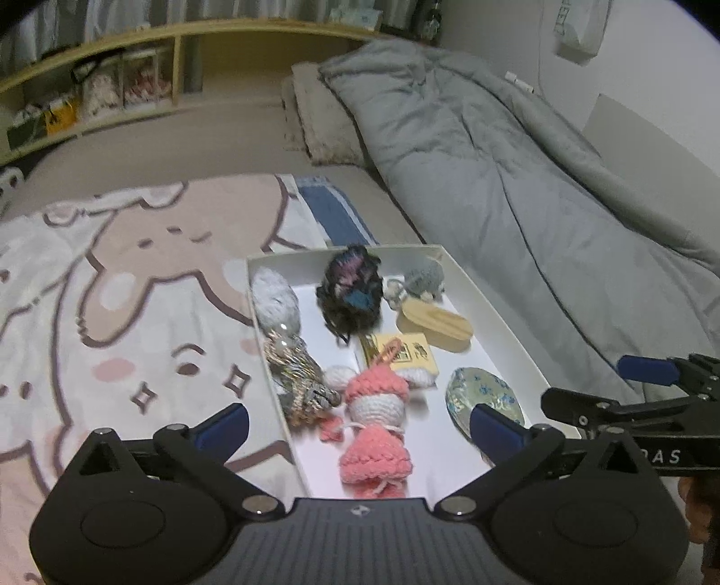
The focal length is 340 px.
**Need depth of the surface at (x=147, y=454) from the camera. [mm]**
That's 79 mm.

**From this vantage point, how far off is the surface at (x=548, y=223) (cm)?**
Close to 41.7 cm.

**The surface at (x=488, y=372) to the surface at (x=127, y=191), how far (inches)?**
Roughly 25.0 in.

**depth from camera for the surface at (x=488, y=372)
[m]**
The camera is 0.342 m from the surface at (x=488, y=372).

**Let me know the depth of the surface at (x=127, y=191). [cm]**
Maybe 45.8 cm.

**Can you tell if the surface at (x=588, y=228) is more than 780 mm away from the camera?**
No

